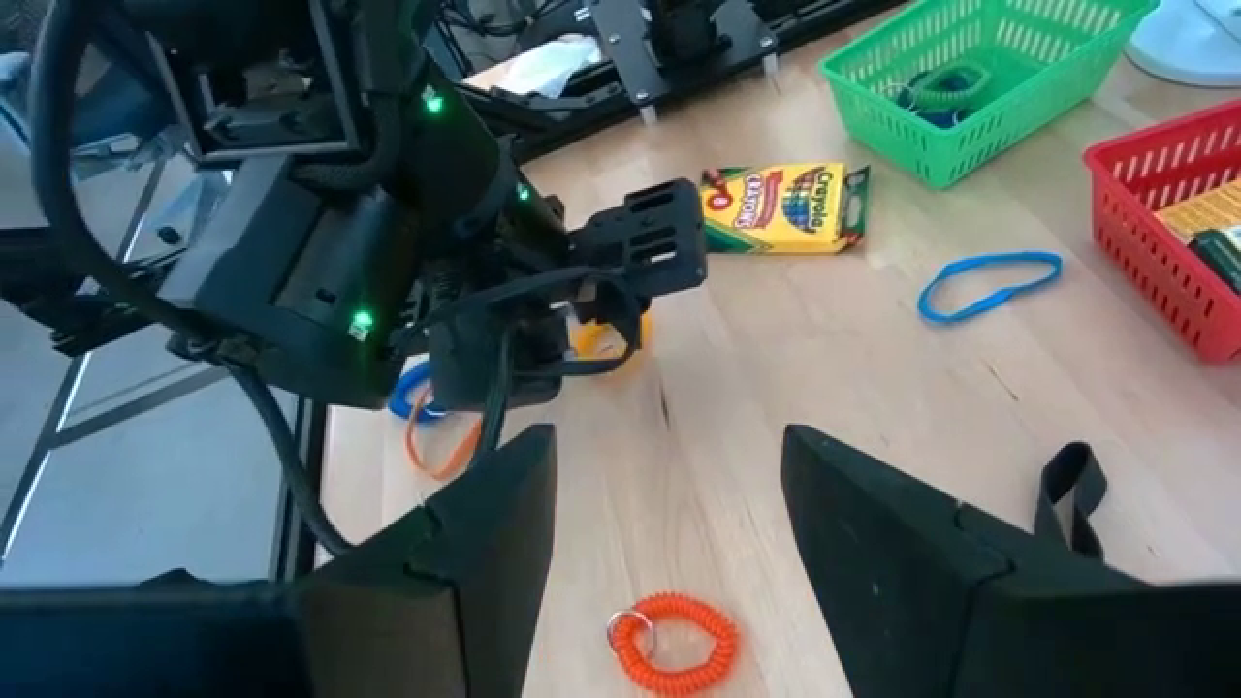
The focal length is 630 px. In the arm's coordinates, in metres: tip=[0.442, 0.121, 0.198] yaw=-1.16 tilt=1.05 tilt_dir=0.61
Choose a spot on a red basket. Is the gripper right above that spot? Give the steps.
Red basket: pixel (1170, 161)
Going straight down, the gripper lands at: (807, 676)
Offset right in the image ≈ 0.220 m
Offset up in the image ≈ 0.212 m
Image right, in the arm's axes = (cos(yaw), sin(yaw)) = (cos(-1.16), sin(-1.16)) = (0.399, -0.917)
Image up, in the arm's axes = (-sin(yaw), cos(yaw)) = (0.917, 0.399)
Move = offset right × image right + offset up × image up = 0.220 × (0.399, -0.917) + 0.212 × (0.917, 0.399) = (0.282, -0.117) m
Goal = tip + move = (0.442, 0.121) + (0.282, -0.117) = (0.724, 0.004) m
Length of the move = √(0.282² + (-0.117)²) = 0.305 m
Lined up (within 0.02 m)? 0.305 ≥ 0.02, so no
